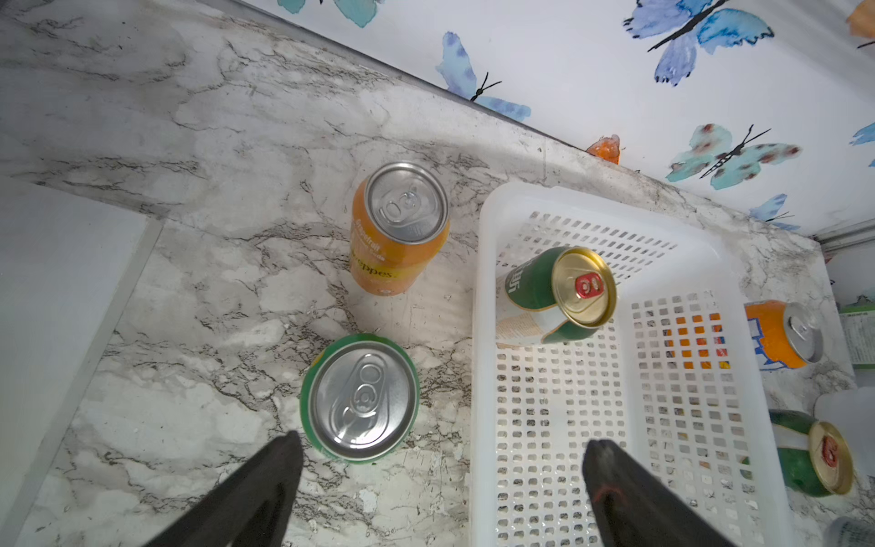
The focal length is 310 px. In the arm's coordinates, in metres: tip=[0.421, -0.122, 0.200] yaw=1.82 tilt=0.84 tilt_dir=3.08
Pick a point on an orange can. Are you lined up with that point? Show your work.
Orange can: at (399, 232)
Where the gripper would land if it went straight down: (397, 426)
Offset right in the picture ≈ -0.005 m
Offset up in the picture ≈ 0.101 m
Picture right, in the arm's axes = (cos(yaw), sin(yaw)) = (cos(1.82), sin(1.82)) = (-0.247, 0.969)
Picture up, in the arm's axes = (-sin(yaw), cos(yaw)) = (-0.969, -0.247)
Move = offset right × picture right + offset up × picture up = -0.005 × (-0.247, 0.969) + 0.101 × (-0.969, -0.247) = (-0.097, -0.030) m
Target = tip + move = (0.421, -0.122) + (-0.097, -0.030) = (0.324, -0.152) m
Distance to move = √((-0.097)² + (-0.030)²) = 0.102 m
Lined up (within 0.02 m)? 0.102 ≥ 0.02, so no
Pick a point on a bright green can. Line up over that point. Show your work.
Bright green can: at (360, 392)
Where the gripper would land if it went straight down: (397, 426)
Offset right in the picture ≈ -0.021 m
Offset up in the picture ≈ 0.017 m
Picture right, in the arm's axes = (cos(yaw), sin(yaw)) = (cos(1.82), sin(1.82)) = (-0.247, 0.969)
Picture up, in the arm's axes = (-sin(yaw), cos(yaw)) = (-0.969, -0.247)
Move = offset right × picture right + offset up × picture up = -0.021 × (-0.247, 0.969) + 0.017 × (-0.969, -0.247) = (-0.011, -0.025) m
Target = tip + move = (0.421, -0.122) + (-0.011, -0.025) = (0.410, -0.147) m
Distance to move = √((-0.011)² + (-0.025)²) = 0.027 m
Lined up already (within 0.02 m)? 0.027 ≥ 0.02, so no
